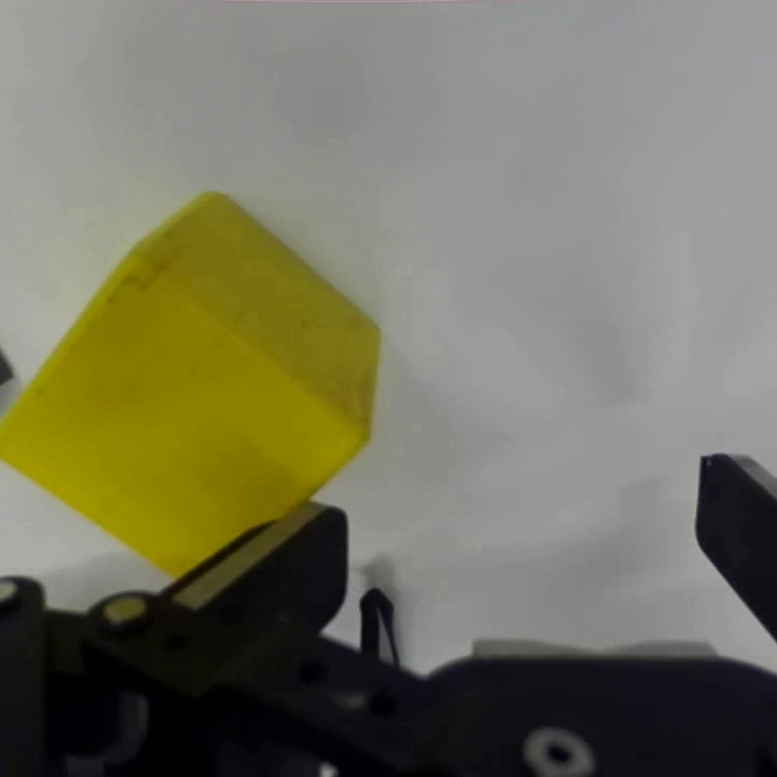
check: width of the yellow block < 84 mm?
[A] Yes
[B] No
[A] Yes
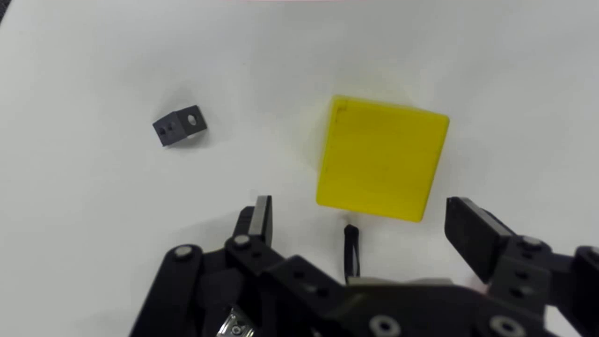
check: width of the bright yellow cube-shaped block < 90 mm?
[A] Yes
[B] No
[A] Yes
